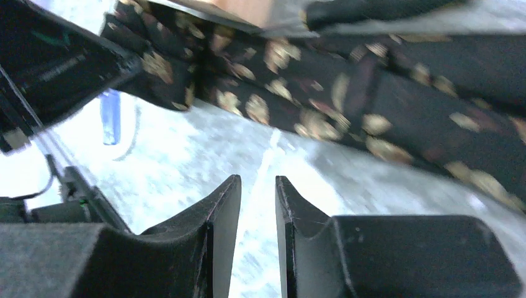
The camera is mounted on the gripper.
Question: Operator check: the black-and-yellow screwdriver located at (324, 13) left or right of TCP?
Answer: Right

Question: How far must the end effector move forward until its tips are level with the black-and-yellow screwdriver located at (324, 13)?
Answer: 0.068 meters

